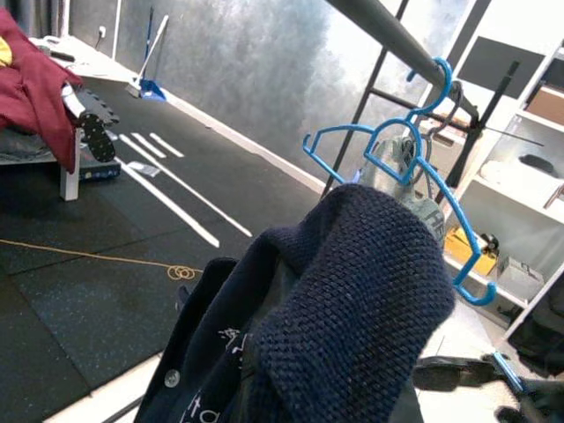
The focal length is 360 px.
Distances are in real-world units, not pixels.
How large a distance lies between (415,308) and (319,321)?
0.019 m

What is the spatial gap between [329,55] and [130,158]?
119.8cm

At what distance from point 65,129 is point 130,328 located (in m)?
0.621

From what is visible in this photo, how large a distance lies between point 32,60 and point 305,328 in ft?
4.422

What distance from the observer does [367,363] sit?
71 millimetres

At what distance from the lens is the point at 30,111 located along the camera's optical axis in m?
1.025

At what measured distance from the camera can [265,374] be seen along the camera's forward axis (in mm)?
73

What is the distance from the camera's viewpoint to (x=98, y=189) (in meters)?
1.417

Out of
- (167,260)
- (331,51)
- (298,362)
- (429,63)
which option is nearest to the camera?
(298,362)

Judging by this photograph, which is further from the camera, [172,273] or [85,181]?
[85,181]

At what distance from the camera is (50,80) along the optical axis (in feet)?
3.477

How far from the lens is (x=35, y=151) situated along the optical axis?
1.178 metres

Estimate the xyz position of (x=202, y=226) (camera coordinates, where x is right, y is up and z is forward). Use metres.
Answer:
(-0.343, -0.060, 1.460)

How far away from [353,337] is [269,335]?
1.7 centimetres

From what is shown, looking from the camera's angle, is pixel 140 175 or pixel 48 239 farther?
pixel 140 175

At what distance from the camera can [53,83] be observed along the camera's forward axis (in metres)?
1.060

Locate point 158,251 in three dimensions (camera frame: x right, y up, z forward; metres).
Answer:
(-0.443, -0.139, 1.235)

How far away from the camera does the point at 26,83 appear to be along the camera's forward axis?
1043 mm

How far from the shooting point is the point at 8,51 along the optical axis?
42.64 inches

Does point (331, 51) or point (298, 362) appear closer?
point (298, 362)

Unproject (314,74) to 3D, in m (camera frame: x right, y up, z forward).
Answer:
(0.161, 0.794, 2.072)

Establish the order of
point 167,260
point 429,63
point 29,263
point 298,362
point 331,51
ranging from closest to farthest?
point 298,362
point 429,63
point 29,263
point 167,260
point 331,51

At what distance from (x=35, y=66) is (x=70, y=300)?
703 millimetres
